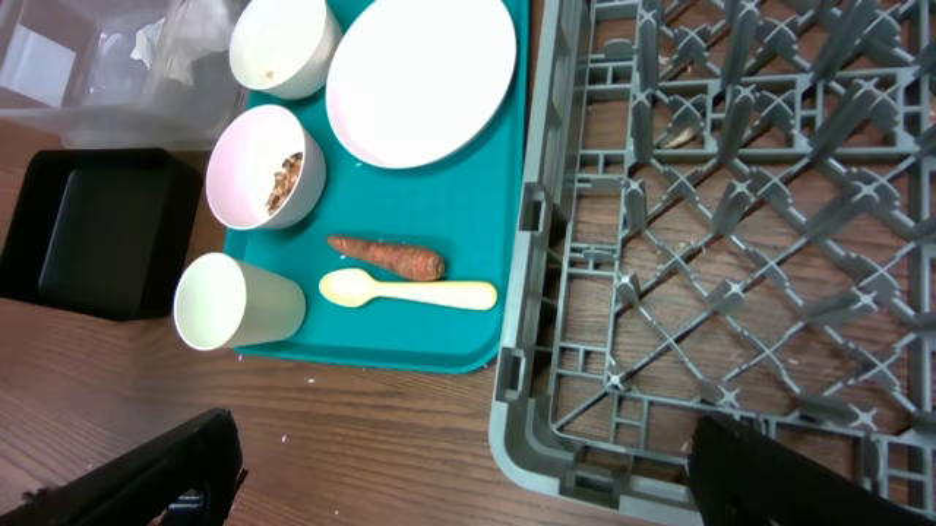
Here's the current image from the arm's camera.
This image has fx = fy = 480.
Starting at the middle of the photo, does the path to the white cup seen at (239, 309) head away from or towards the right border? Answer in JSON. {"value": "away from"}
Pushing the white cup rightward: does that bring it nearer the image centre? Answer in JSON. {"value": "yes"}
